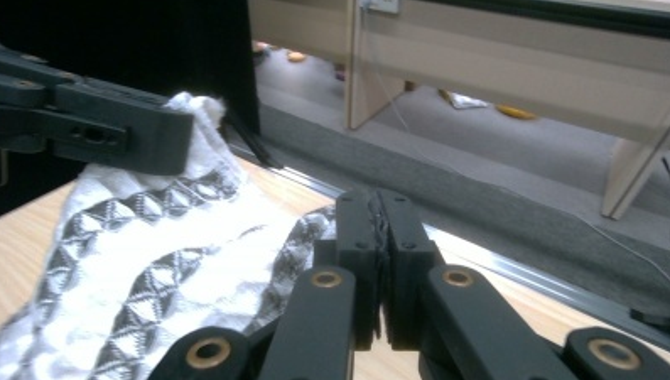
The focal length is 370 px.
What's the distance to the cloth at (x=188, y=245) from the camera position, in m?
approximately 0.14 metres
Which one is more in the foreground, the point at (x=437, y=78) or the point at (x=630, y=132)?
the point at (x=630, y=132)
Please tell me the depth of the point at (x=625, y=149) as seen from the camera. In m, please.
approximately 1.48 metres
Compared with the point at (x=527, y=293), is the point at (x=368, y=48) farther from the camera? Write 1 for yes and 0 for no.
1
quick q: the point at (x=351, y=183) under 0.7 metres from the cam? Write 1 for yes and 0 for no.
0
Tell me if the point at (x=260, y=171) is nearer to the camera than 0.3 metres. Write 1 for yes and 0 for no.
0
Let me check the distance from the point at (x=630, y=132) to the point at (x=625, y=149). In m, please.
approximately 0.32 metres
